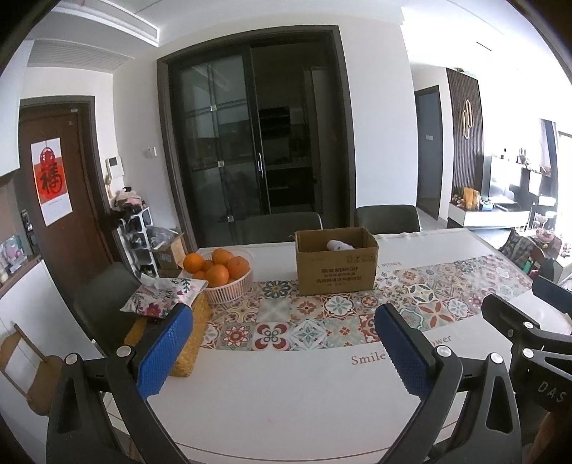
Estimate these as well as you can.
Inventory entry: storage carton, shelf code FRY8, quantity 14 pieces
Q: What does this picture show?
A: It shows a home dining area with a long white table, seen from behind black gripper arms with blue pads.
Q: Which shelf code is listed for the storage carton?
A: The shelf code listed is FRY8.
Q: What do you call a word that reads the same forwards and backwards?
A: A word like that is called a palindrome.
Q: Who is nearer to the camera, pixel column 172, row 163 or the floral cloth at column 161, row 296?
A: floral cloth at column 161, row 296
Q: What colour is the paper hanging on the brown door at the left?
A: Red and white.
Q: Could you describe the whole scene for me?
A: A long white dining table with a patterned runner stands in a bright room, holding a bowl of oranges, a brown box and a bag-like patterned item near its left edge. Behind it are dark chairs, a tall dark glass-fronted cabinet and white walls, with a brown door on the left and another room opening up on the right. Black gripper parts with blue pads reach in from the bottom of the picture.
